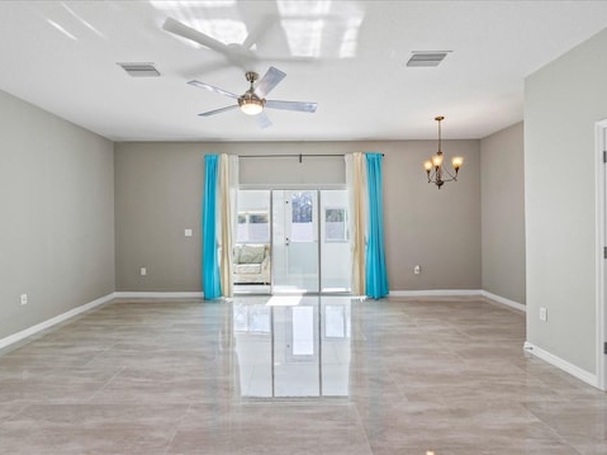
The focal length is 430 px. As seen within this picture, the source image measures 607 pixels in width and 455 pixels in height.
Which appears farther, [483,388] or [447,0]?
[483,388]

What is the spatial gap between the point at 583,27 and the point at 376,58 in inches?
59.9

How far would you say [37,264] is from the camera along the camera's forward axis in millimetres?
5132

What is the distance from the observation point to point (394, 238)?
7522mm

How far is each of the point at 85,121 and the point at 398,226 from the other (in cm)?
513

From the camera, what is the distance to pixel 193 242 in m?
7.44

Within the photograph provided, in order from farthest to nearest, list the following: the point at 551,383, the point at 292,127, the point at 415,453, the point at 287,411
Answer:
the point at 292,127 → the point at 551,383 → the point at 287,411 → the point at 415,453

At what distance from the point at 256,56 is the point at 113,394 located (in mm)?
2964

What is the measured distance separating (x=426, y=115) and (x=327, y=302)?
316cm

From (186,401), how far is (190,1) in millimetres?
2740

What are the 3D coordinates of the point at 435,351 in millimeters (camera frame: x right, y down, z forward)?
(1306, 1236, 4381)

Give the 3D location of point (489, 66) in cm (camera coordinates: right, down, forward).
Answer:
(171, -148, 408)

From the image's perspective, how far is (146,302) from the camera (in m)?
7.05

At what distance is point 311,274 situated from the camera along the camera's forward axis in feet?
25.1

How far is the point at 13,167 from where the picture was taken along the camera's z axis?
4.69m

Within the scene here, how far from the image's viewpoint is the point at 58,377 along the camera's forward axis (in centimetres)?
361

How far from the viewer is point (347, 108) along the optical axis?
5401 millimetres

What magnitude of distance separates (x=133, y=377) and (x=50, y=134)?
11.6 ft

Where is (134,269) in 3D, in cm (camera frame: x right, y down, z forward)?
(-293, 73, 742)

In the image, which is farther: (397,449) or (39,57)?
(39,57)

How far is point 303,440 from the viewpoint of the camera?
2.58m

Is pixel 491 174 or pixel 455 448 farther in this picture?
pixel 491 174

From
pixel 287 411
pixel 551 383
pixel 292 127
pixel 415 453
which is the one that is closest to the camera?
pixel 415 453
